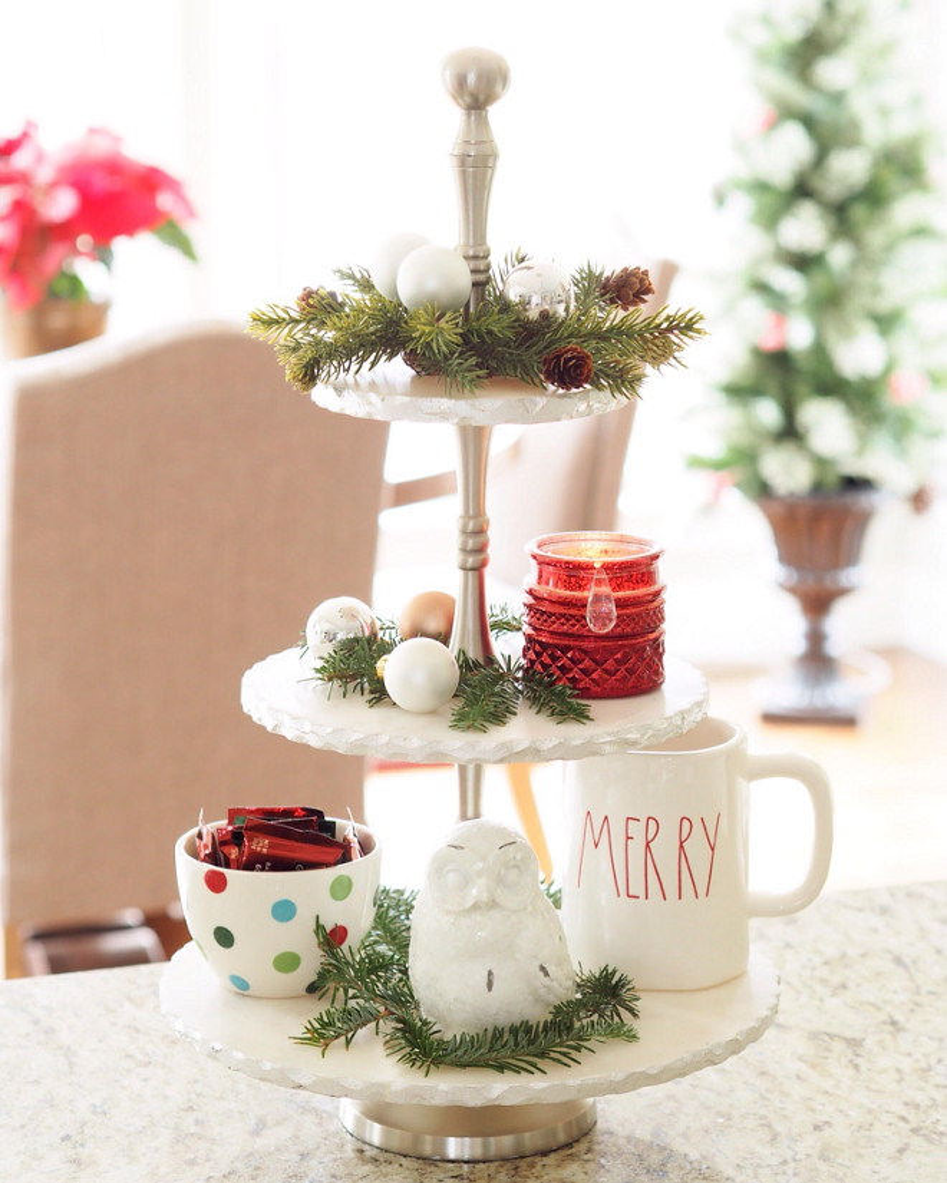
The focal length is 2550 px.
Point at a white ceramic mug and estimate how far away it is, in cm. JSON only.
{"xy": [675, 856], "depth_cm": 119.5}
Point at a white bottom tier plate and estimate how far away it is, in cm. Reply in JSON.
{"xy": [467, 1090], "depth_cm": 110.4}
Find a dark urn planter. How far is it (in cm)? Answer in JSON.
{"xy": [815, 590], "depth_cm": 371.7}
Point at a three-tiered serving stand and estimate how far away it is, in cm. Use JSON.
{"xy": [428, 737], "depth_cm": 111.2}
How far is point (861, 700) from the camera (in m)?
3.821
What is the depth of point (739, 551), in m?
4.265
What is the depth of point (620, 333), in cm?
115.0
